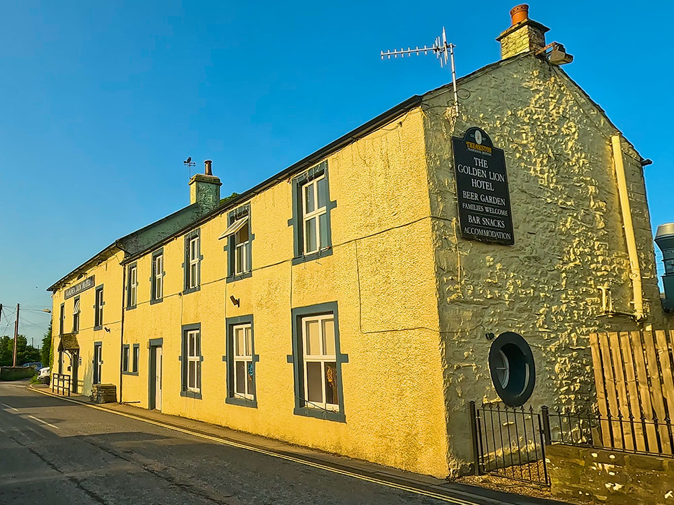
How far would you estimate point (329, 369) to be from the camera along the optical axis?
36.2ft

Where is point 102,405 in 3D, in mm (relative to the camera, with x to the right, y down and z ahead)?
(-9546, 6249, 22312)

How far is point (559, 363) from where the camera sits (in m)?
9.94

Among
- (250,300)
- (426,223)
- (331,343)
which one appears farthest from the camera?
(250,300)

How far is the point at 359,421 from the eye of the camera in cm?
986

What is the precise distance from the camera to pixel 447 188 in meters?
9.17

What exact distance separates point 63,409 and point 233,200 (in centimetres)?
1231

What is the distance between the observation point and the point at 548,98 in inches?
449

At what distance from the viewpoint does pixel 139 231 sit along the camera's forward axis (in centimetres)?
2498

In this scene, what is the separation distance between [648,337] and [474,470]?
3155mm

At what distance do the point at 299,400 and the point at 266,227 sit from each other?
4262mm

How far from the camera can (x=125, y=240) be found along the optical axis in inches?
958

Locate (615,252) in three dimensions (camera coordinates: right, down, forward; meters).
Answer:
(5.95, 0.01, 11.70)

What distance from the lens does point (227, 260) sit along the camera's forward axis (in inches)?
599

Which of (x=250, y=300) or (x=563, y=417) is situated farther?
(x=250, y=300)

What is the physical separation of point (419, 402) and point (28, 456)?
7916mm

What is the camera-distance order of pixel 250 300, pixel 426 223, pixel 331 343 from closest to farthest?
pixel 426 223
pixel 331 343
pixel 250 300

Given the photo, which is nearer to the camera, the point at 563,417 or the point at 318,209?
the point at 563,417

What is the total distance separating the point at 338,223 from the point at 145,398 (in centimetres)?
1375

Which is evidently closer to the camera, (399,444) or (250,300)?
(399,444)

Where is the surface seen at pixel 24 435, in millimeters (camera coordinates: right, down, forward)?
(-7922, 4640, 13883)

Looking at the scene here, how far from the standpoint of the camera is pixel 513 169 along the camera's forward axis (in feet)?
33.8

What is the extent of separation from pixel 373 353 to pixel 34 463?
657 cm
